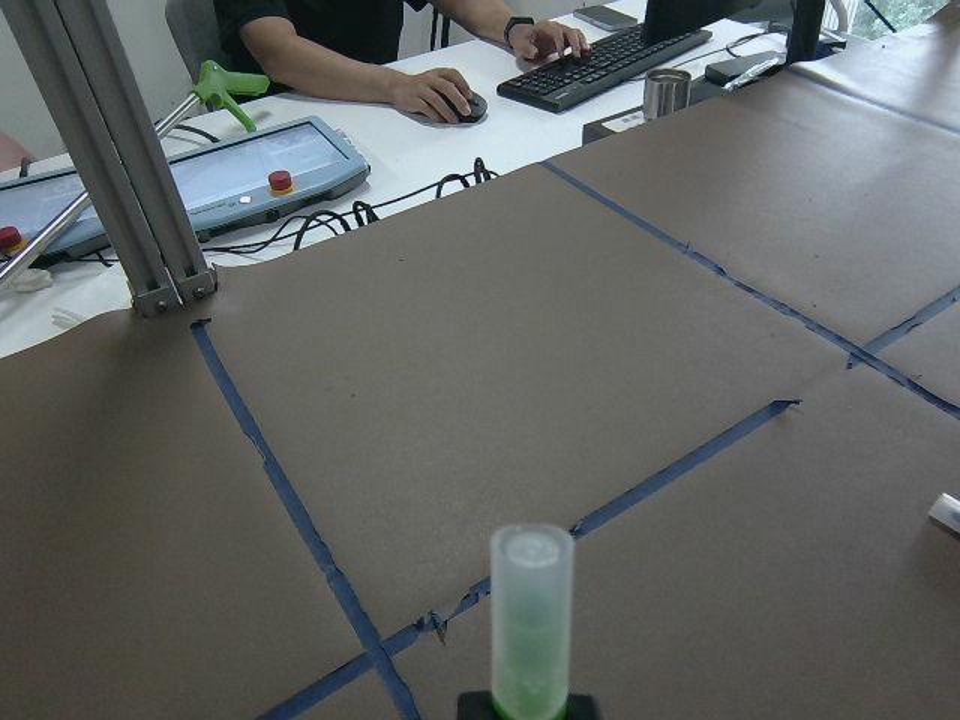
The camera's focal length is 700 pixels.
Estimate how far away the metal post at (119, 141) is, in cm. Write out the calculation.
True size ≈ 6.0 cm
Edges: (73, 162), (153, 127)
Apparent size = √((153 - 73)² + (162 - 127)²) = 87 px
Distance from the camera = focal length · true size / apparent size = 700 · 6.0 / 87 = 48.3 cm
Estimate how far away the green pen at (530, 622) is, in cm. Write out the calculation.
True size ≈ 1.6 cm
Edges: (491, 622), (571, 622)
Apparent size = 571 - 491 = 80 px
Distance from the camera = focal length · true size / apparent size = 700 · 1.6 / 80 = 14.0 cm
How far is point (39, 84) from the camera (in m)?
0.46
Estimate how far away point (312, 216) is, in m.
0.73
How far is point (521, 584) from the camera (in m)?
0.13
